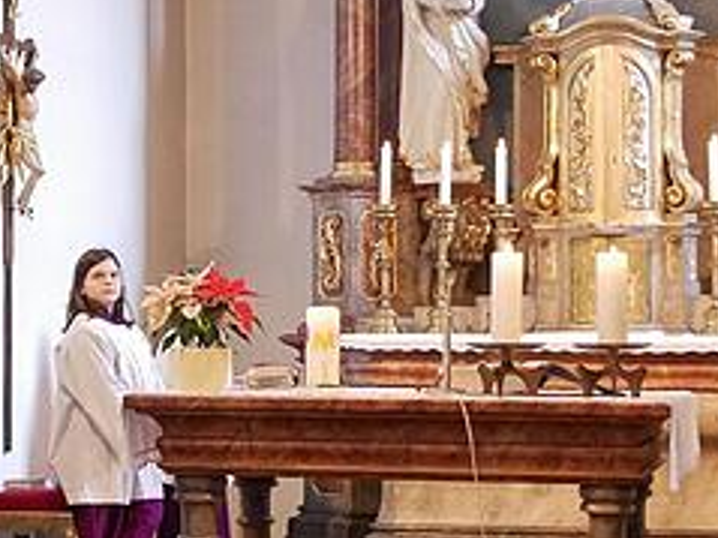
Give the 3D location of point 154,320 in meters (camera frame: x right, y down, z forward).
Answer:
(-0.53, 0.13, 6.47)

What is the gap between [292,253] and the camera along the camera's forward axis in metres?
14.5

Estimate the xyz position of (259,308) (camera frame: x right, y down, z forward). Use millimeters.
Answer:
(-580, 228, 14620)

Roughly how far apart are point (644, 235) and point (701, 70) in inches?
39.3

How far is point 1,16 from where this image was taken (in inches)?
455

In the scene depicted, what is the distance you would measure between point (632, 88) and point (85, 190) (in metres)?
2.90

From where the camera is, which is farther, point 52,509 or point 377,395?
point 52,509

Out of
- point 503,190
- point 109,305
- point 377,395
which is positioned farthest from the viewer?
point 503,190

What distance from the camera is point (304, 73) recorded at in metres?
14.6

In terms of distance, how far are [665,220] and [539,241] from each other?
2.21ft

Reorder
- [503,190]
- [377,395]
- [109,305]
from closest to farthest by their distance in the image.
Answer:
[377,395] → [109,305] → [503,190]

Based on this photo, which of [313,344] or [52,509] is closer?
[313,344]

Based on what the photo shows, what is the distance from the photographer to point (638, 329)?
1267cm

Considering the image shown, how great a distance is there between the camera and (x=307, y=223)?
14.5 metres

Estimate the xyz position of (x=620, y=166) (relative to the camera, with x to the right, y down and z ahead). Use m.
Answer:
(1.36, -0.53, 13.11)

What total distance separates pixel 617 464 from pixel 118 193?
309 inches

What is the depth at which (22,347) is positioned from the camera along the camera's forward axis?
38.5 ft

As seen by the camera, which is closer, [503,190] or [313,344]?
[313,344]

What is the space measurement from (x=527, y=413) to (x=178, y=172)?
8944 mm

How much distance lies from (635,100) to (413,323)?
5.55ft

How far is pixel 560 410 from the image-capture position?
5874 mm

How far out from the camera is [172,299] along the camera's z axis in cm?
645

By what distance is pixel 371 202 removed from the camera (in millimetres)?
13650
